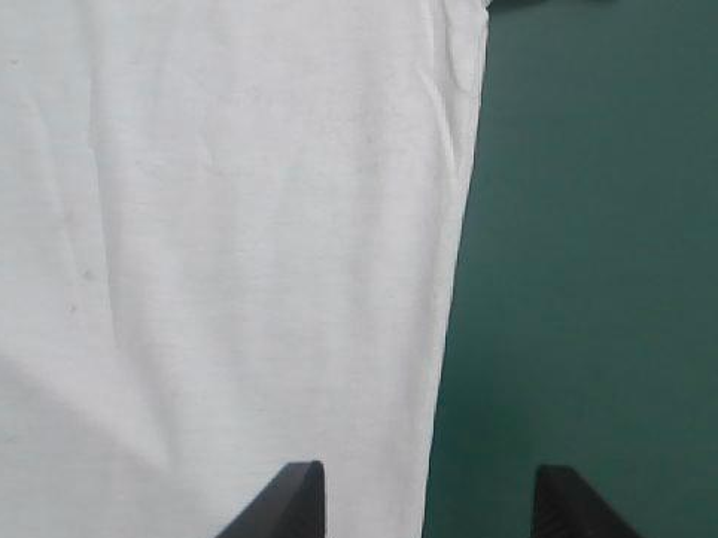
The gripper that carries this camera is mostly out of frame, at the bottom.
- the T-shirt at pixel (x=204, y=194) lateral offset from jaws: left: 9.2cm
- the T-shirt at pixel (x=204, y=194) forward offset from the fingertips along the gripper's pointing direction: 20.3cm
